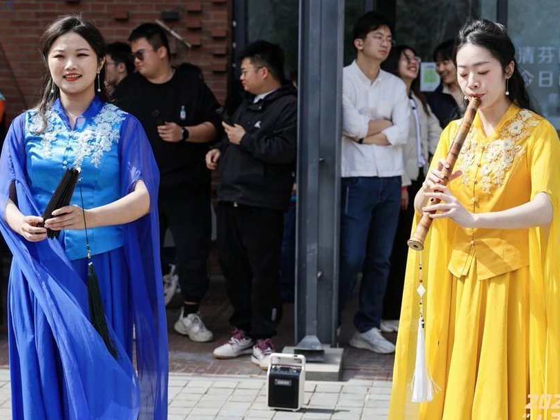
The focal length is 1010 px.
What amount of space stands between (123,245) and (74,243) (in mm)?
201

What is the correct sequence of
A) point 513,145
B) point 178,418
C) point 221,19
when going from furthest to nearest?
1. point 221,19
2. point 178,418
3. point 513,145

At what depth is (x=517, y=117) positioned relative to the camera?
11.8ft

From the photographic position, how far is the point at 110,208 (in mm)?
3628

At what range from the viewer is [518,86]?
11.9ft

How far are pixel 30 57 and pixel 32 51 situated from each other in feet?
0.20

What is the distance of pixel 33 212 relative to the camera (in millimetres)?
3646

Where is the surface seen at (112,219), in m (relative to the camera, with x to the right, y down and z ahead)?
(-0.60, 0.03, 3.63)

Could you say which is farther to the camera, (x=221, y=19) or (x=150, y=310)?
(x=221, y=19)

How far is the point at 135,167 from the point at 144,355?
0.73 metres

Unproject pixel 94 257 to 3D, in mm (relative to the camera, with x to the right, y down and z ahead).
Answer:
(-693, 178, 3759)

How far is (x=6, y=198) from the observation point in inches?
146

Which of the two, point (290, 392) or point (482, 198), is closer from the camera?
point (482, 198)

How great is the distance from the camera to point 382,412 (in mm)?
5282

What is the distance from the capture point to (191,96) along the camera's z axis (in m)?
6.66

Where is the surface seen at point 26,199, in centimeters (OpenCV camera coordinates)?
(-92, -4, 366)

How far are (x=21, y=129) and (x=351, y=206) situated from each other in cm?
292

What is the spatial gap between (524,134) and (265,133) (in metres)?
2.73

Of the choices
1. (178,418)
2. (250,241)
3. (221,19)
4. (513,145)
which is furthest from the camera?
(221,19)

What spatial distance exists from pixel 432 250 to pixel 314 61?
7.57ft

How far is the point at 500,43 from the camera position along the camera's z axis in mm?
3495

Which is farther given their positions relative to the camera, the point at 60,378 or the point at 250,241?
the point at 250,241

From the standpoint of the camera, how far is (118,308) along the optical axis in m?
3.81
